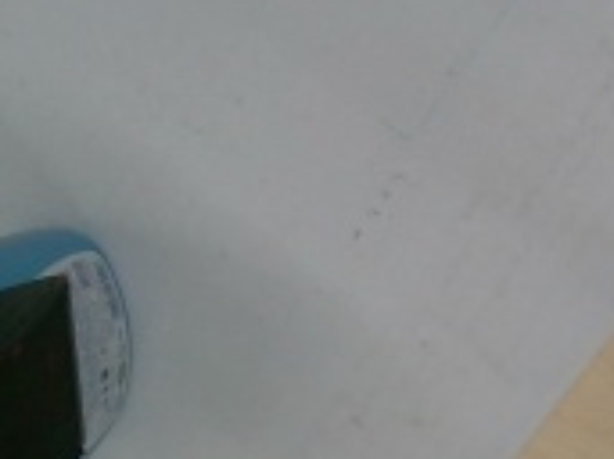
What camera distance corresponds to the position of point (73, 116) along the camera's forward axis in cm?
33.1

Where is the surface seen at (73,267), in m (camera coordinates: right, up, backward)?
(-0.085, -0.014, -0.289)

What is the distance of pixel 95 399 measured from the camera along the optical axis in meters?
0.289

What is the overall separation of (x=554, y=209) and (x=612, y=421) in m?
0.111

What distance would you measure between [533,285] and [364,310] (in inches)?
2.93

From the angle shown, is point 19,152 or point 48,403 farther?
point 19,152

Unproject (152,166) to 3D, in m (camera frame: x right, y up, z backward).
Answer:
(-0.065, 0.026, -0.332)

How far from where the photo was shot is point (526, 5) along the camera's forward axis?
12.86 inches

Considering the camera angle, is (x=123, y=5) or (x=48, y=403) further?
(x=123, y=5)

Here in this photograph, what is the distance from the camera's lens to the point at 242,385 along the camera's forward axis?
341 mm

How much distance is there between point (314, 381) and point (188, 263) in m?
0.075

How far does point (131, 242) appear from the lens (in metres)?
0.335

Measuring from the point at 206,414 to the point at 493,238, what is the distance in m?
0.147

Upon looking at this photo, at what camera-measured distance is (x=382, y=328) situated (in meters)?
0.338

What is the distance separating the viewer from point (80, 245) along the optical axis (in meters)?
0.313

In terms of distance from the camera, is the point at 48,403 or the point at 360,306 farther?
the point at 360,306

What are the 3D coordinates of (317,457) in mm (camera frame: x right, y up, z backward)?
(5, -102, -343)

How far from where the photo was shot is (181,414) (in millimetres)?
342

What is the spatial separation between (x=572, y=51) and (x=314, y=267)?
0.465ft

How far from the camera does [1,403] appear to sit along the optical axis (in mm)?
77

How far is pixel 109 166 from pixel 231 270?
0.221ft
